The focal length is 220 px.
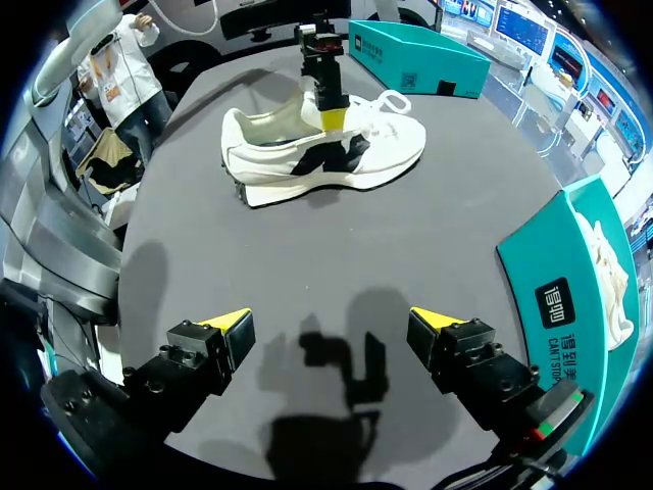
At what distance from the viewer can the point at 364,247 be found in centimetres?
25.5

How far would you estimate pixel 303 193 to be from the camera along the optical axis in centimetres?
29.3

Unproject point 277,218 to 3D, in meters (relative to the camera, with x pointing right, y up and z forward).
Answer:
(-0.071, 0.021, 0.277)

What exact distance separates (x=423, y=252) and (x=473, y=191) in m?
0.149

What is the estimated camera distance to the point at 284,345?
8.19 inches

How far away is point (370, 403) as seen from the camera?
0.175 meters

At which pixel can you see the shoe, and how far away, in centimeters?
[277, 153], 21.9 centimeters

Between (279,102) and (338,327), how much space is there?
460mm

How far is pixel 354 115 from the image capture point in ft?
0.734

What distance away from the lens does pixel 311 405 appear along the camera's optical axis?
0.176m

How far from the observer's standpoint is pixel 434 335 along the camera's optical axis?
0.252 ft

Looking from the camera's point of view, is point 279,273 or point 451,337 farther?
point 279,273

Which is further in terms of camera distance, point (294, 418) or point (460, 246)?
point (460, 246)

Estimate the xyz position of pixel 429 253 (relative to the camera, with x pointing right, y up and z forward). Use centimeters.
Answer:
(12.0, -2.3, 24.6)

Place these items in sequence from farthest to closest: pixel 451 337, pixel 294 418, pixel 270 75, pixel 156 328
pixel 270 75 > pixel 156 328 > pixel 294 418 > pixel 451 337

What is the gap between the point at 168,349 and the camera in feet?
0.193

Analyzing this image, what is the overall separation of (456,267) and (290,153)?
239 mm

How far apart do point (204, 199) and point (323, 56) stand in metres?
0.270
